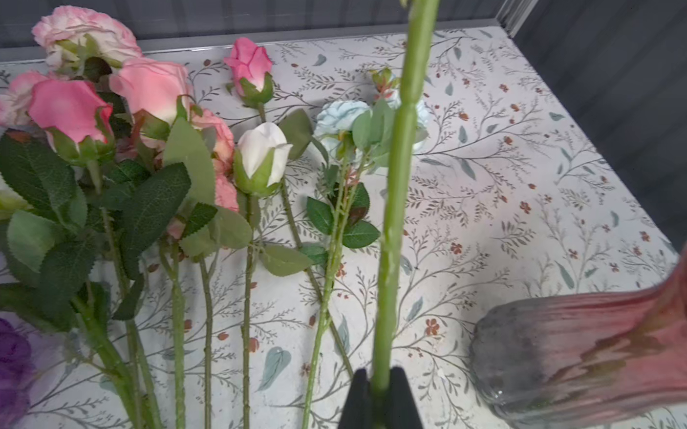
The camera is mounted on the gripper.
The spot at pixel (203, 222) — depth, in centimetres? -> 24.2cm
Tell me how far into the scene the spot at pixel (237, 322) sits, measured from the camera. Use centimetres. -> 29.6cm
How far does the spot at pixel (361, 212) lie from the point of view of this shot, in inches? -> 13.7in
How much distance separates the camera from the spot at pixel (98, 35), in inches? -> 12.3in
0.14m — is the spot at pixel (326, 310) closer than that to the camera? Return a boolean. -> false
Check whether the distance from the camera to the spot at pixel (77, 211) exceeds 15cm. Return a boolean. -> true
